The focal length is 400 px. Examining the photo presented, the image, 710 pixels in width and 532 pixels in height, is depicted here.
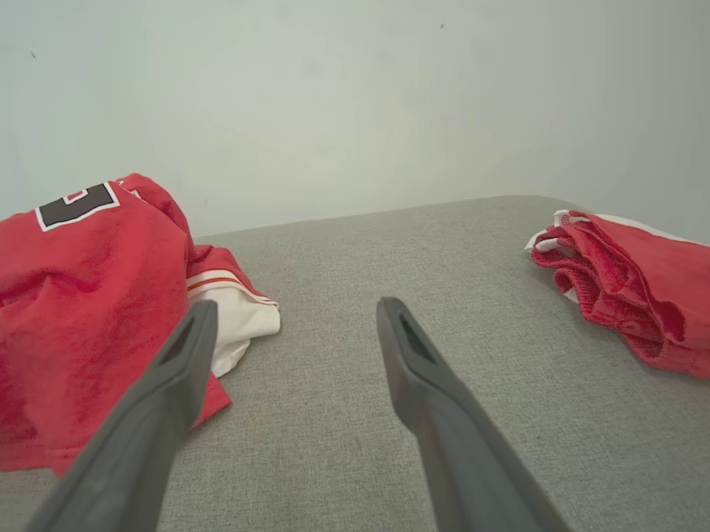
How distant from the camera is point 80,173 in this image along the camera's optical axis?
0.60 meters

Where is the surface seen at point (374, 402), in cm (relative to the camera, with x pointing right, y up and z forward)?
(1.2, -8.0, 23.1)

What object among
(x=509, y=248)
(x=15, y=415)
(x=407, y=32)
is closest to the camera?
(x=15, y=415)

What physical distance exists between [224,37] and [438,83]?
1.023ft

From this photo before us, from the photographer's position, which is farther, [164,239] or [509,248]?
[509,248]

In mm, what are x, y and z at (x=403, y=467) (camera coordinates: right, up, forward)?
(25, -103, 199)

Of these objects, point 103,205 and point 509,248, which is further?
point 509,248

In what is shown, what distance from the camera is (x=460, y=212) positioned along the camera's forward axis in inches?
19.41

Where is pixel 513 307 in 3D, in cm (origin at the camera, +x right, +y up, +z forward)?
(11.6, -3.1, 30.3)

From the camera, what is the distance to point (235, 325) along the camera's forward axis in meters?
0.26

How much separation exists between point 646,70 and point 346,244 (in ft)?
1.84

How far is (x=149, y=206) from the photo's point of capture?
0.24m

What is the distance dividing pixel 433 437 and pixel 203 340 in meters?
0.06

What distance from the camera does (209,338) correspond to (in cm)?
9.7

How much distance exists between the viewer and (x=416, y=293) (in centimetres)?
32.2

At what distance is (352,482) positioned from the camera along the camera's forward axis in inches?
7.59

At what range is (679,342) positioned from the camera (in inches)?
8.96

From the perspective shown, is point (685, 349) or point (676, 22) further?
point (676, 22)

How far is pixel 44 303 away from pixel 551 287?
340 mm

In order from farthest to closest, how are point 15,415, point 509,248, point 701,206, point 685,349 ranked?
point 701,206
point 509,248
point 685,349
point 15,415

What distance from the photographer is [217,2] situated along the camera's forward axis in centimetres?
53.9

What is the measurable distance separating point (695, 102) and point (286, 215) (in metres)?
0.66

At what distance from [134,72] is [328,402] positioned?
57.3 cm
